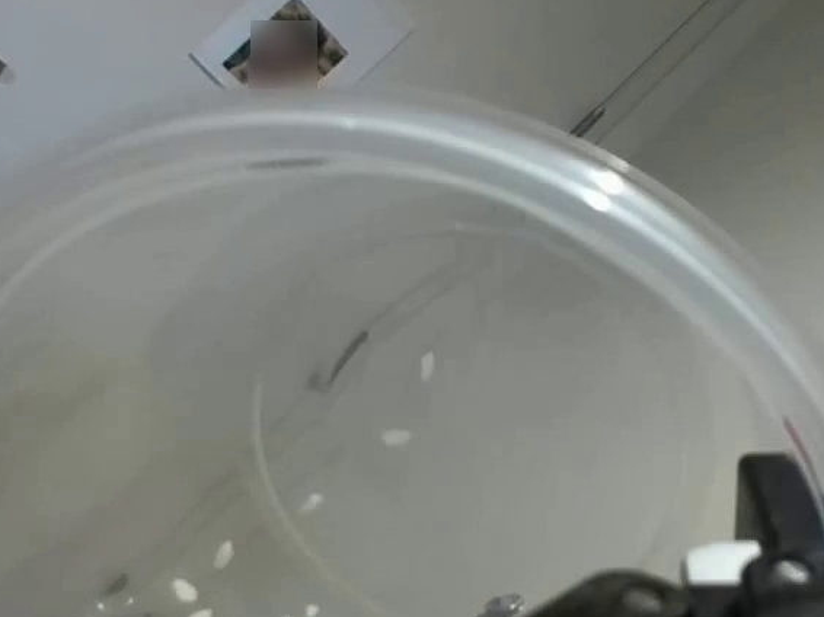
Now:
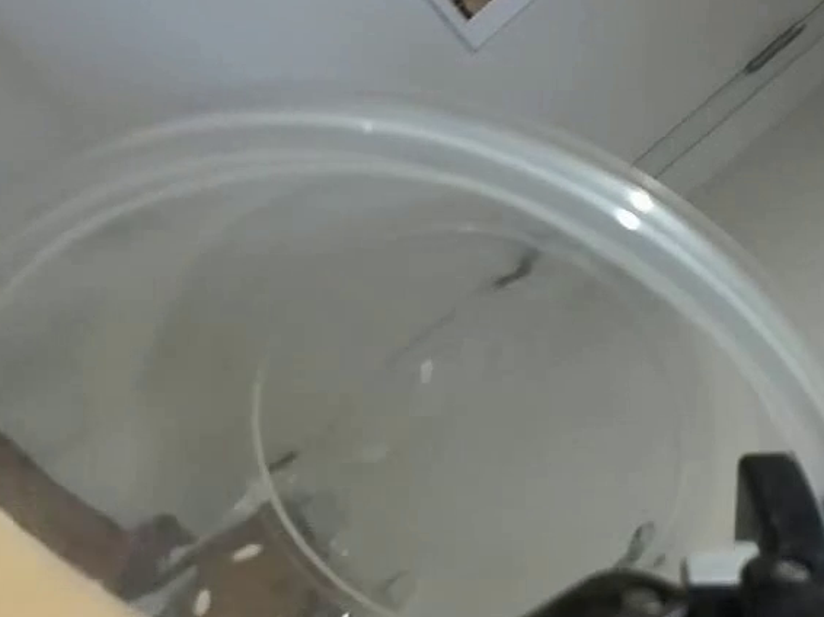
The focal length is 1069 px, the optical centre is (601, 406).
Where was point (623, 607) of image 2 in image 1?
on the gripper
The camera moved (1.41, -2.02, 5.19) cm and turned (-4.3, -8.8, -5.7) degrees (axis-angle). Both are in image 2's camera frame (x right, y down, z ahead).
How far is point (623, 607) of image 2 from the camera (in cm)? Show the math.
Match in image 1: it moves with the camera, so can't triangulate
Depth by eye ≈ 12.1 cm
